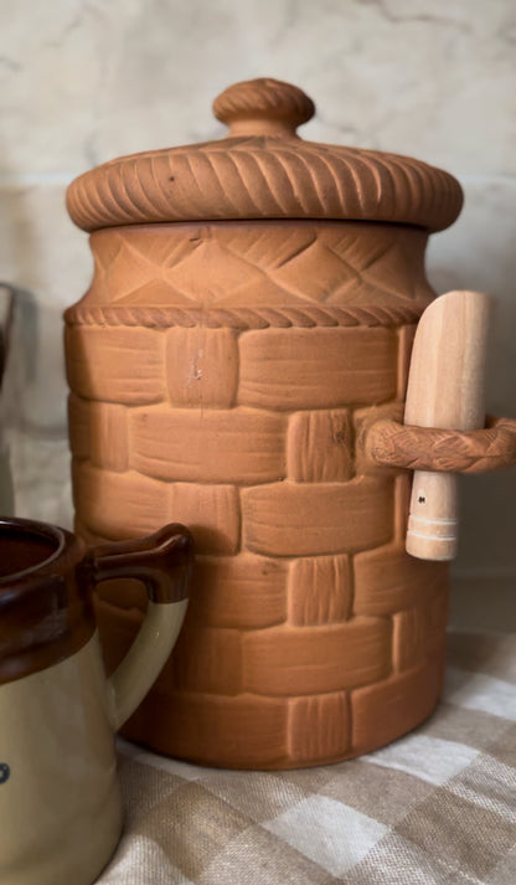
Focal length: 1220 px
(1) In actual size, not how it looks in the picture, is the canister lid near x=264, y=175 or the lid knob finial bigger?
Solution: The canister lid.
